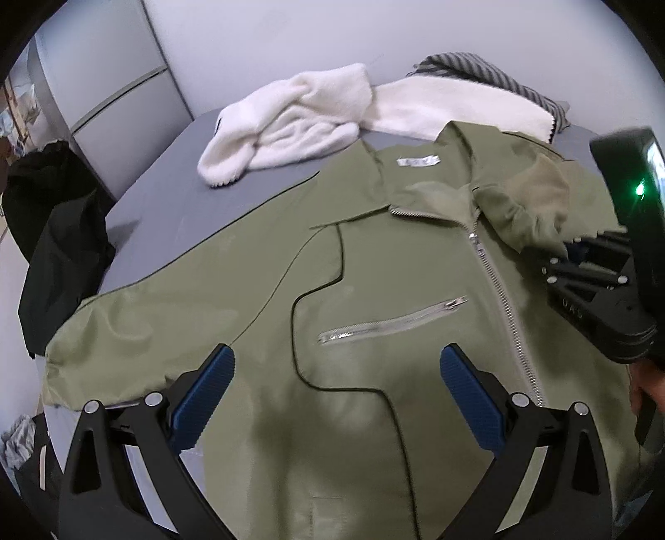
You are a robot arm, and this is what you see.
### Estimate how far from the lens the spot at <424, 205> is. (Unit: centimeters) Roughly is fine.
26 cm

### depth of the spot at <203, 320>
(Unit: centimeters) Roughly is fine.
24 cm

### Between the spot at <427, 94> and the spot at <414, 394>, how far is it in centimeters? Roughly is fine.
48 cm

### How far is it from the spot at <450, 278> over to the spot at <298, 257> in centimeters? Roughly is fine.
15 cm

